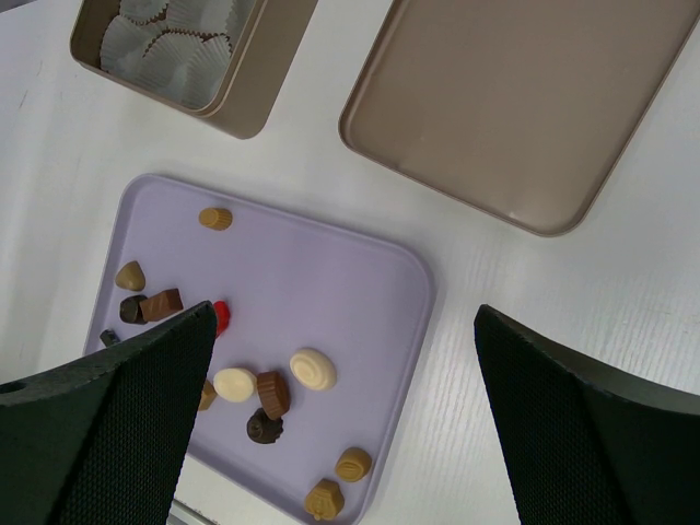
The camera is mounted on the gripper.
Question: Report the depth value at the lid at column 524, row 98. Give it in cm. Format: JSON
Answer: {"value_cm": 28.6}

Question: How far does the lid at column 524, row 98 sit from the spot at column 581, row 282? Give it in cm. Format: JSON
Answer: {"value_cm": 12.7}

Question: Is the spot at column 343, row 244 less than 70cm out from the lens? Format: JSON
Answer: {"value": true}

